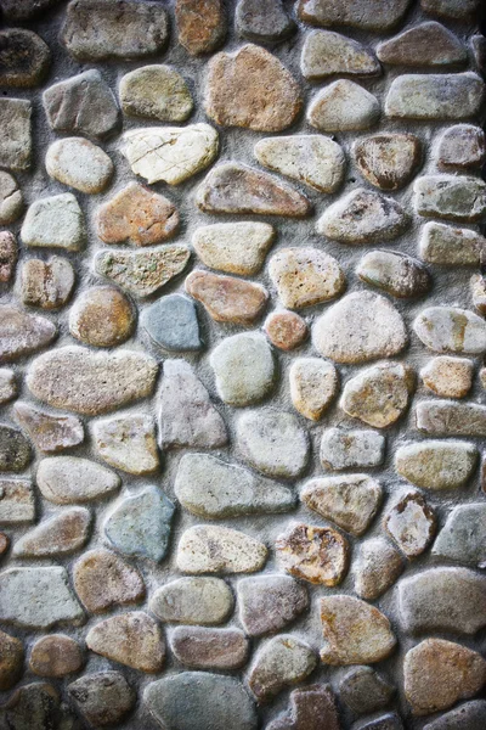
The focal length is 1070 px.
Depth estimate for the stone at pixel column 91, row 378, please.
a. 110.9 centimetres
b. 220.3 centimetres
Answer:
b.
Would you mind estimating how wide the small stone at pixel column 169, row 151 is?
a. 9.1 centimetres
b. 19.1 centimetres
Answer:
b.
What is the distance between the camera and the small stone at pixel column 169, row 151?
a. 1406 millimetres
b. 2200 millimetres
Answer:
b.
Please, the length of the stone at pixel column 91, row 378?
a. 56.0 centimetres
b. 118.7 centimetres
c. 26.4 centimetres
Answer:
c.
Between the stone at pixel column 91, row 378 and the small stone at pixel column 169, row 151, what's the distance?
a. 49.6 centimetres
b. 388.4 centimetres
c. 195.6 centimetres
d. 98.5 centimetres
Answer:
a.
